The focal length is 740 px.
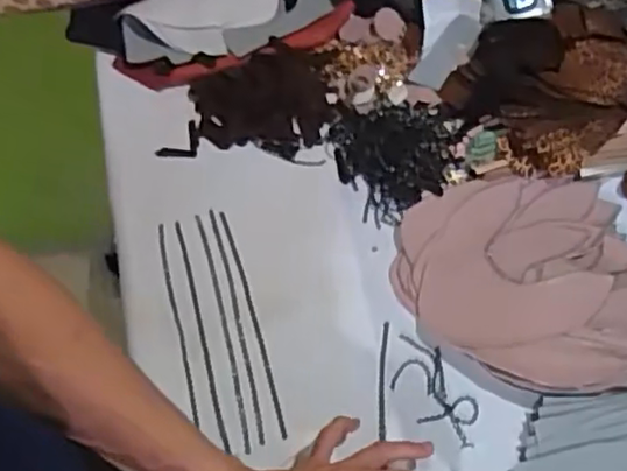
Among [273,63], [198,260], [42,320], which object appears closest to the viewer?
[42,320]

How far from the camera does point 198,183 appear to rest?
77.3 cm

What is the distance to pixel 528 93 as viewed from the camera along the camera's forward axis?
2.441ft

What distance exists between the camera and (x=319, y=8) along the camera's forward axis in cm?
87.5

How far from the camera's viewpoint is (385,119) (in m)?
0.796

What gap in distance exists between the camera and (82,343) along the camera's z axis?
0.441 meters

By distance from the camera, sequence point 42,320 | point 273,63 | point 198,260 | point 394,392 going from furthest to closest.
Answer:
point 273,63 → point 198,260 → point 394,392 → point 42,320

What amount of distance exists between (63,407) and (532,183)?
0.495 meters

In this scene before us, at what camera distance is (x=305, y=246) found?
2.442 ft

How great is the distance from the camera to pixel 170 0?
84.7 cm

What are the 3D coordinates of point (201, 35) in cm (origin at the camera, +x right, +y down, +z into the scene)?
(-12.4, -22.5, 84.2)

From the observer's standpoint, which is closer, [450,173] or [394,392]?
[394,392]

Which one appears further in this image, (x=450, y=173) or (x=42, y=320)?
(x=450, y=173)

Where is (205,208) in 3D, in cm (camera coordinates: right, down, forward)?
(-10.7, -2.8, 76.1)

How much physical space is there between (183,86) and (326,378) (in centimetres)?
36.5

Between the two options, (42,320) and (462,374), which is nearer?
(42,320)

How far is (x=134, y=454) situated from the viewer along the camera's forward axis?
0.471 m

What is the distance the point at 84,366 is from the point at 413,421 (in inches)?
12.57

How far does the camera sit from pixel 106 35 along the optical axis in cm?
85.0

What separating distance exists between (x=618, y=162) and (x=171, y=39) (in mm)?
506

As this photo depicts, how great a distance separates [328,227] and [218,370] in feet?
0.576

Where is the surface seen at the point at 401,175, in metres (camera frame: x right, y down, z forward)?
(0.093, -0.063, 0.767)

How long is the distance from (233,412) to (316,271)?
15.5 centimetres
